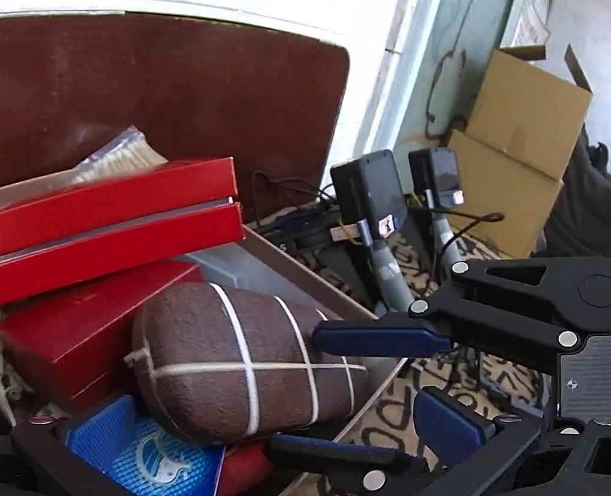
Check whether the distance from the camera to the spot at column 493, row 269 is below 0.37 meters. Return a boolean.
true
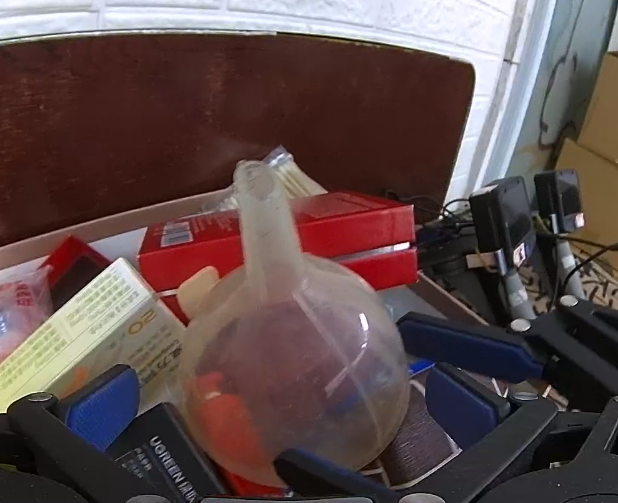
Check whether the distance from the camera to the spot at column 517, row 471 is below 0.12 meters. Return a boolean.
true
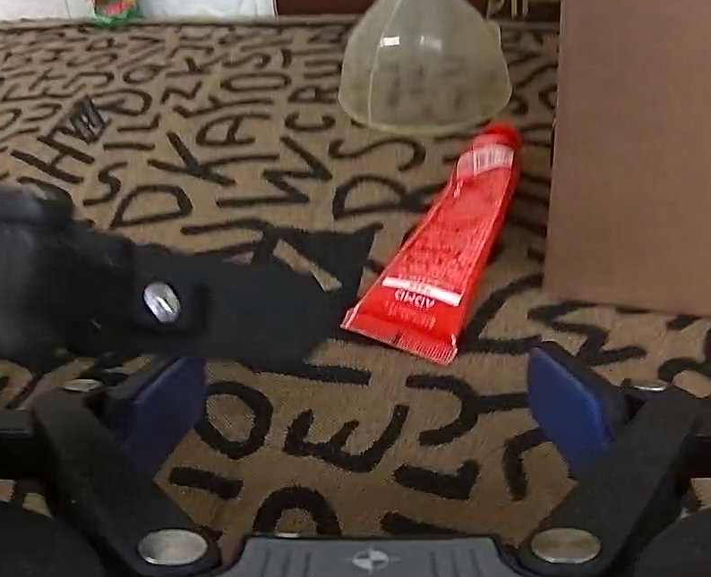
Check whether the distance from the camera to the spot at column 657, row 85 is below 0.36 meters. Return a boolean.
true
